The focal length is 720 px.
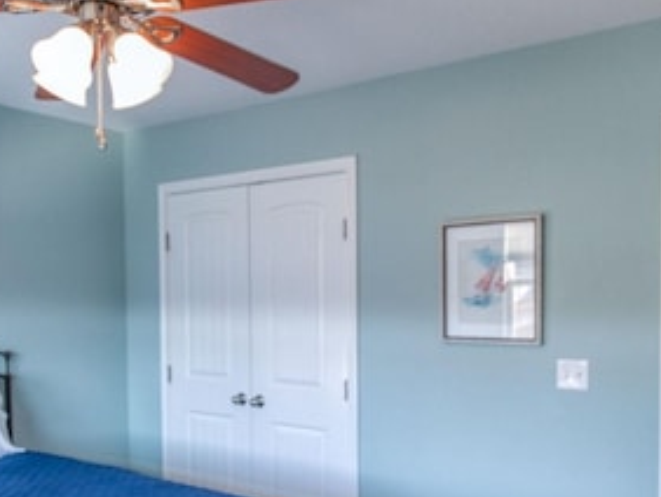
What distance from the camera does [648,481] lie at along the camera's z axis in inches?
105

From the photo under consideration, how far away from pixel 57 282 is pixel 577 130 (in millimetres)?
2779

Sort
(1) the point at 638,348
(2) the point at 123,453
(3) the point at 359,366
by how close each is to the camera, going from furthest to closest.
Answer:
(2) the point at 123,453
(3) the point at 359,366
(1) the point at 638,348

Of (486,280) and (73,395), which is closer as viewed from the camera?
(486,280)

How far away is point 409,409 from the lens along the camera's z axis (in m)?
3.25

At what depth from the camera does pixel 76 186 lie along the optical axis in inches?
162

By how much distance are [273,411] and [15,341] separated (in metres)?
1.42

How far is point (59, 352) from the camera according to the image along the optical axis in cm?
395

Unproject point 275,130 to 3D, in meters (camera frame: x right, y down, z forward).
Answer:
(-0.29, -0.59, 3.78)

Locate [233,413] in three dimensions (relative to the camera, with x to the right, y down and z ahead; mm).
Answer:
(-538, 916, 3865)

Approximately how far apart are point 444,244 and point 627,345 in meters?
0.86

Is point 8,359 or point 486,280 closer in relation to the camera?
point 486,280

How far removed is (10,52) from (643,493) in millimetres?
3024

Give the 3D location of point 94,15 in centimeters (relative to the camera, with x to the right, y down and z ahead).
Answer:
(-57, -55, 179)

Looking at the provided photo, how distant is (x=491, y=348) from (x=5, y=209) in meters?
2.56

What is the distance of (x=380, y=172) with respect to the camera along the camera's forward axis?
3415mm

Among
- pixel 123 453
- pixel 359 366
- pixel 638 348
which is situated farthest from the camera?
pixel 123 453

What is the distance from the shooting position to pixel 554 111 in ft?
9.79

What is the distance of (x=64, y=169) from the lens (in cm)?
407

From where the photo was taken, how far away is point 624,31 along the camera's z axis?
9.38ft

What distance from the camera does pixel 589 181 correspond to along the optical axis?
290cm

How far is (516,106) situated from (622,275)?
809 mm
